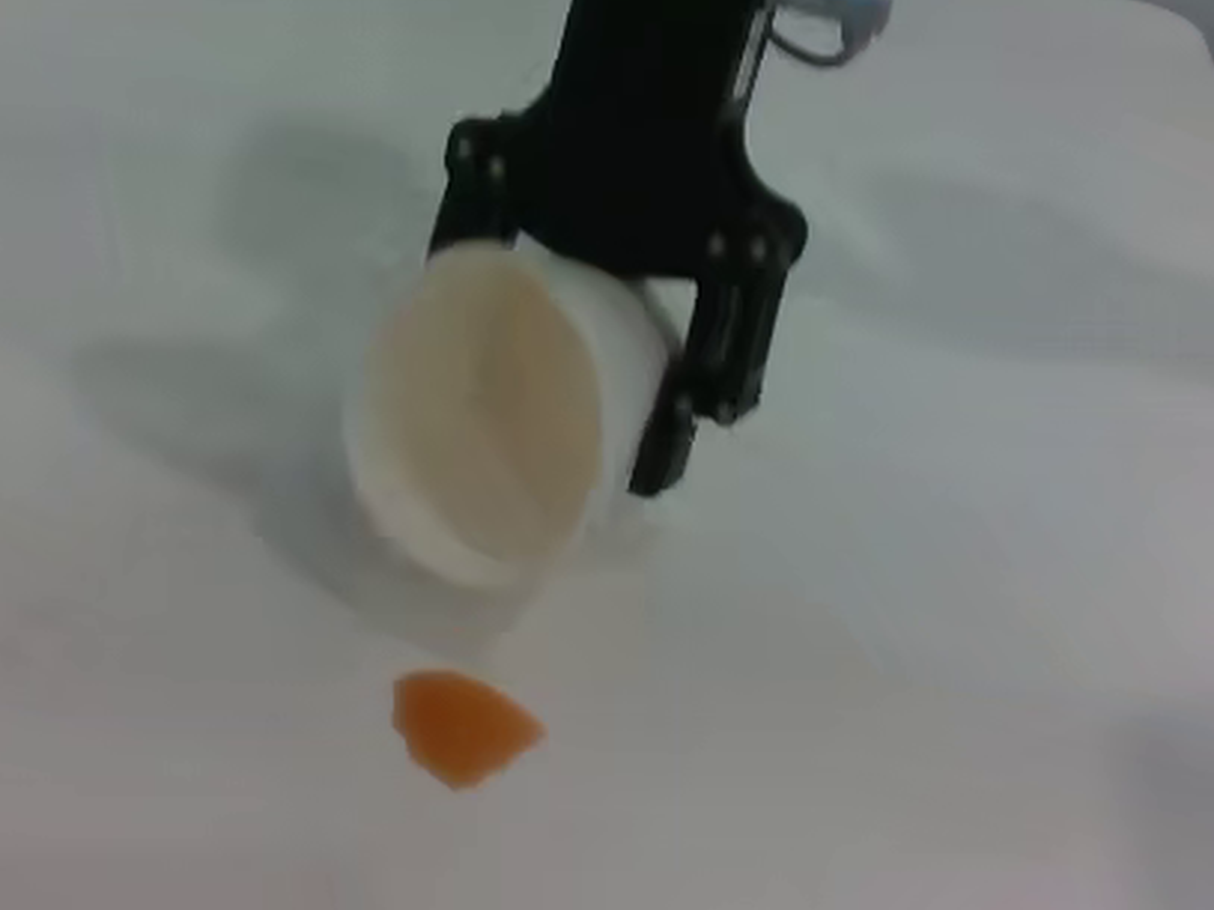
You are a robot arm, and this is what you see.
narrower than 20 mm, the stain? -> No
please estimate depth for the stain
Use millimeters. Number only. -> 407
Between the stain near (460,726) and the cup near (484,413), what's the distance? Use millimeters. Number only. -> 74
